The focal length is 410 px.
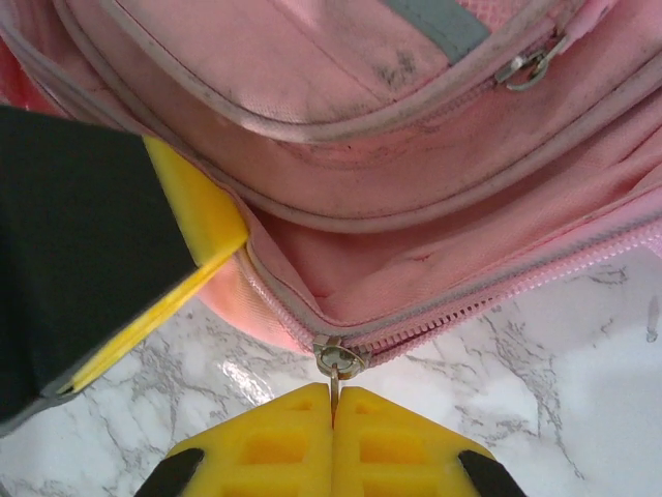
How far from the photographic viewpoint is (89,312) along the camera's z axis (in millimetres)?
76

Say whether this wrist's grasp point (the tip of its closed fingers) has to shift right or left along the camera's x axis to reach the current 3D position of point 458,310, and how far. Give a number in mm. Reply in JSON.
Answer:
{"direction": "right", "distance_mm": 34}

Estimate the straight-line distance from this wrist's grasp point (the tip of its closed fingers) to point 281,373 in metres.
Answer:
0.10

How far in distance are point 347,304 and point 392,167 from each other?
4.6 cm

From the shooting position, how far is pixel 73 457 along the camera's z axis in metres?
0.21

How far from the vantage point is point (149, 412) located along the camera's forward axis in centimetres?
19.8

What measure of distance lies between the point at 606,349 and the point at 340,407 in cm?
12.9

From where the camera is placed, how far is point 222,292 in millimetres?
127

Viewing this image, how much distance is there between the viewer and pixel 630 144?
0.12 meters

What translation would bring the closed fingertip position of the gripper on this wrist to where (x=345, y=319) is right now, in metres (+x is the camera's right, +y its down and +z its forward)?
(0.004, -0.016, 0.025)

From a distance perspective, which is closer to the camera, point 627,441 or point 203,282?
point 203,282

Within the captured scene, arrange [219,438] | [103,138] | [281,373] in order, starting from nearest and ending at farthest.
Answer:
[219,438] → [103,138] → [281,373]

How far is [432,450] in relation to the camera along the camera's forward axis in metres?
0.06

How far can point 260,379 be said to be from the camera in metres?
0.19

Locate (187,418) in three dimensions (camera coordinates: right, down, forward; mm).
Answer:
(-68, 80, 193)

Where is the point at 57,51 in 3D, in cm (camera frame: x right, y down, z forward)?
(-9.9, -7.3, 14.6)

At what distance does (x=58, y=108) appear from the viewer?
14.6cm

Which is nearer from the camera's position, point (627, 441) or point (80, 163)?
point (80, 163)

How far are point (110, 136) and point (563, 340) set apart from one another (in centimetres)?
16.8

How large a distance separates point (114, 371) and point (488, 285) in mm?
186

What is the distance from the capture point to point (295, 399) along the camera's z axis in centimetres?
8.3

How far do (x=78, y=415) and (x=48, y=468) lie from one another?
0.03m

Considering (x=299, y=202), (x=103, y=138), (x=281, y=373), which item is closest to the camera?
(x=103, y=138)

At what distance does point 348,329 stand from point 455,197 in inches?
2.14

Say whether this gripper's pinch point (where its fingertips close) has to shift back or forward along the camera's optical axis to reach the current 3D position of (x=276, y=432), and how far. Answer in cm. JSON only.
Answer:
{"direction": "back", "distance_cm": 2.2}

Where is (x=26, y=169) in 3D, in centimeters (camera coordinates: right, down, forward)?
(-5.9, -1.6, 7.8)
